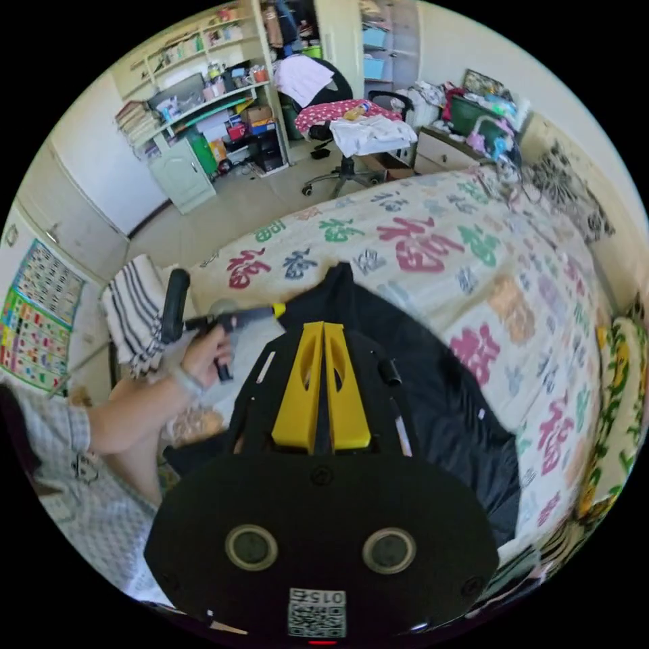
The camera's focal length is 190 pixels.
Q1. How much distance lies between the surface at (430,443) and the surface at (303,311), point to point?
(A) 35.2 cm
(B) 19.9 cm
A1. A

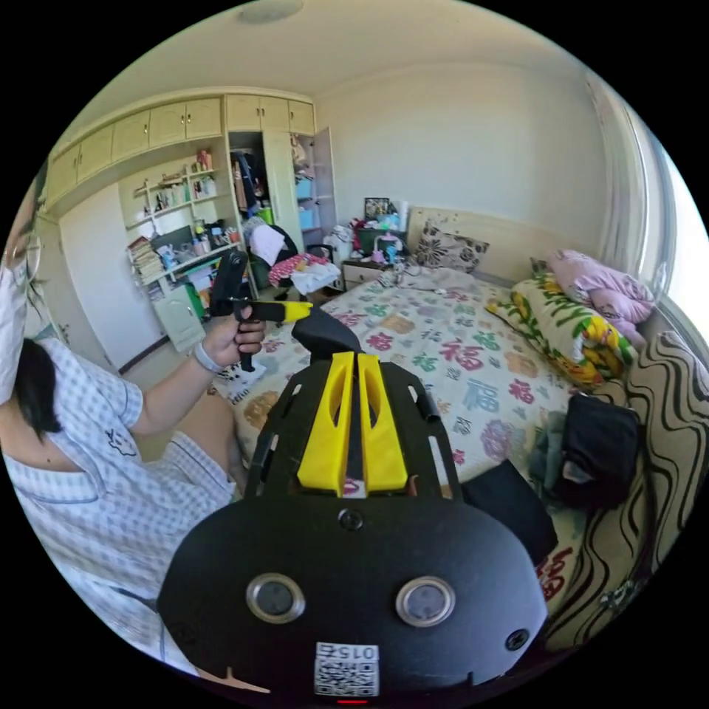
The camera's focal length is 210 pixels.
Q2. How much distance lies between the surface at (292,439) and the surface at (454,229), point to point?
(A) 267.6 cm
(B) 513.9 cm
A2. A

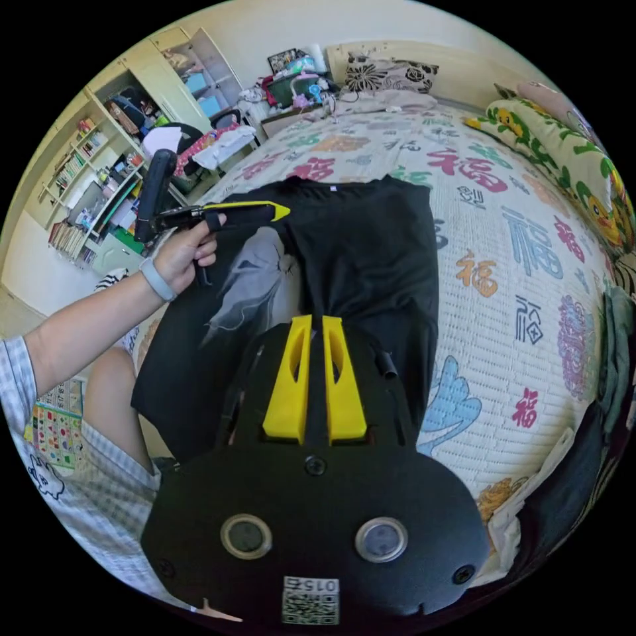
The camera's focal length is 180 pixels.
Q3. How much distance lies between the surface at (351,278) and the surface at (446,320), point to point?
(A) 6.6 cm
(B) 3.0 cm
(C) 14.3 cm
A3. C

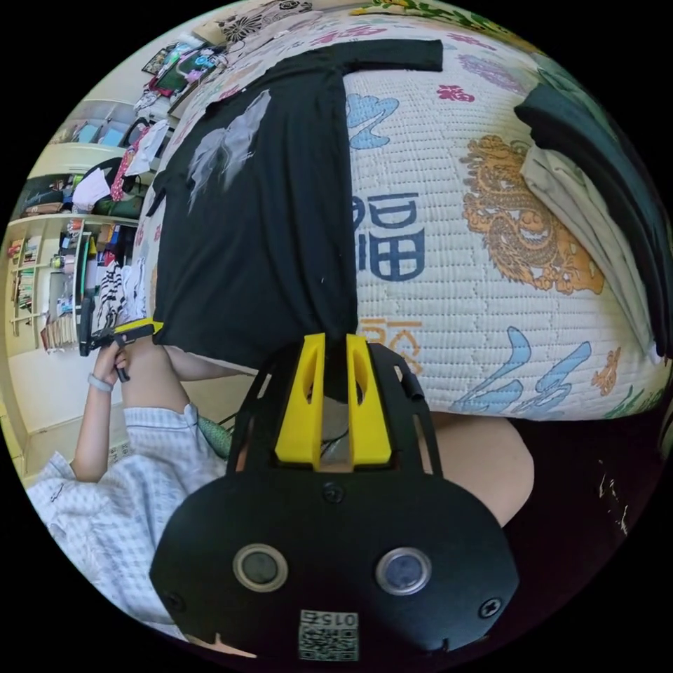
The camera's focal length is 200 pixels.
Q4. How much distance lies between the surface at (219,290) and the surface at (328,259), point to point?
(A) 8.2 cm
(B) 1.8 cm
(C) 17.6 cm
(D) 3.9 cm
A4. C

